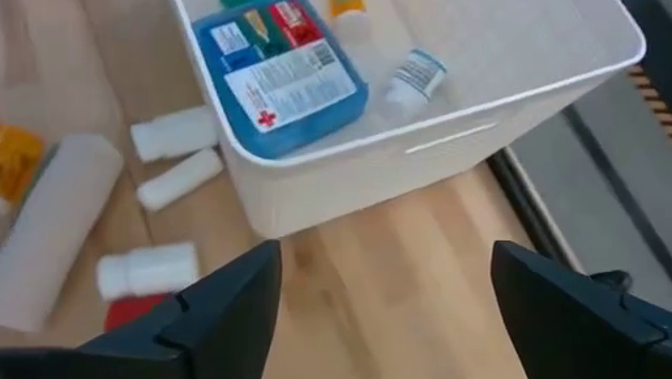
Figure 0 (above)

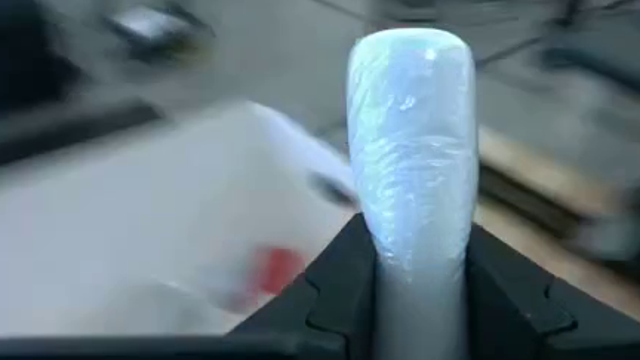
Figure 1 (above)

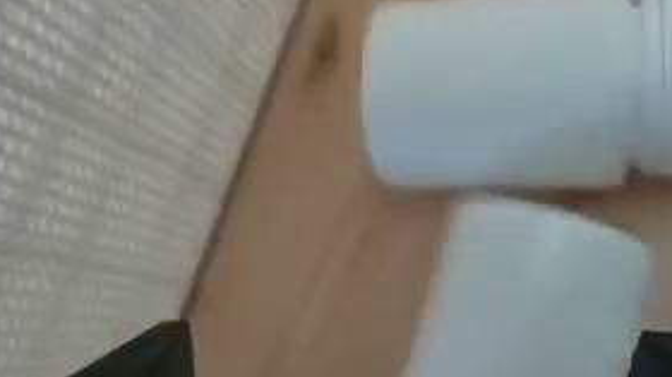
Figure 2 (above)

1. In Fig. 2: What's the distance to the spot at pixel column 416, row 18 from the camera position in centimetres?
16.8
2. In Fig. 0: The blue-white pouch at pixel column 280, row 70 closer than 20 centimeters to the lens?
no
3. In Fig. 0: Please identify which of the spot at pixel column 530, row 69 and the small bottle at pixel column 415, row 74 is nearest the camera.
spot at pixel column 530, row 69
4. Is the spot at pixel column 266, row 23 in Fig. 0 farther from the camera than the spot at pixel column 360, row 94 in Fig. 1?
yes
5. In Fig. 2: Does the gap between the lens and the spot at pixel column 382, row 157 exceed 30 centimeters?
no
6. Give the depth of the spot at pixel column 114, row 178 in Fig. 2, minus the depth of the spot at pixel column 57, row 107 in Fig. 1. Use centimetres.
-231.1
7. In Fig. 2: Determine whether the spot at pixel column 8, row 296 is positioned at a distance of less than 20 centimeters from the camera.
yes
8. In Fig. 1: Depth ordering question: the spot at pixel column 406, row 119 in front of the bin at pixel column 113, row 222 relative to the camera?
yes
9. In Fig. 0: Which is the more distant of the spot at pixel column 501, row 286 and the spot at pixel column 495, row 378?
spot at pixel column 495, row 378
